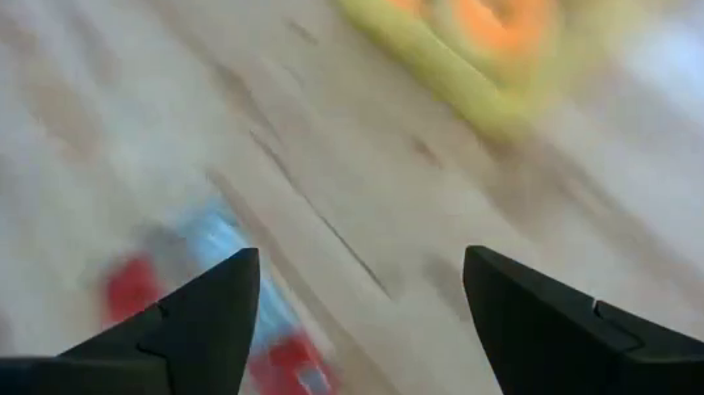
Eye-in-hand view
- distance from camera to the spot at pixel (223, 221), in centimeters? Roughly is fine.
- The spot at pixel (223, 221) sits 29 cm from the camera.
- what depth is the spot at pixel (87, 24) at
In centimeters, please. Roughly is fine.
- From where the picture was taken, the spot at pixel (87, 24) is about 37 cm away.
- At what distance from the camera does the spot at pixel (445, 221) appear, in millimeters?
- Measured from the camera, the spot at pixel (445, 221) is 276 mm away.
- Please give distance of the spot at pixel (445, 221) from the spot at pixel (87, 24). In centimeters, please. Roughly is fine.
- As the crow flies, the spot at pixel (445, 221) to the spot at pixel (87, 24) is 36 cm.
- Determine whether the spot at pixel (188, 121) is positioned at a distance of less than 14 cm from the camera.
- no
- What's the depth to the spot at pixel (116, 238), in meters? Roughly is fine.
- The spot at pixel (116, 238) sits 0.30 m from the camera.
